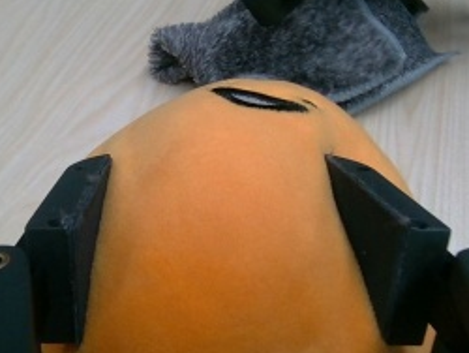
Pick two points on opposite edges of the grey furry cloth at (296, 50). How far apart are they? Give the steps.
True size ≈ 17.8 cm
Edge pixels: (148, 59), (424, 43)
Size in pixels = √((424 − 148)² + (59 − 43)²) = 276 px
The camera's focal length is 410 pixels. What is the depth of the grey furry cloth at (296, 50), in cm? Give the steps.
Depth = focal length × true size / size in pixels = 410 × 17.8 / 276 = 26.4 cm
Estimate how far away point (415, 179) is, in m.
0.21
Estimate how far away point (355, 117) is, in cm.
24.2
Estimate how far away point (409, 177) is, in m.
0.21
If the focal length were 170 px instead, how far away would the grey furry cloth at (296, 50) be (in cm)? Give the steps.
Depth = focal length × true size / size in pixels = 170 × 17.8 / 276 = 11.0 cm
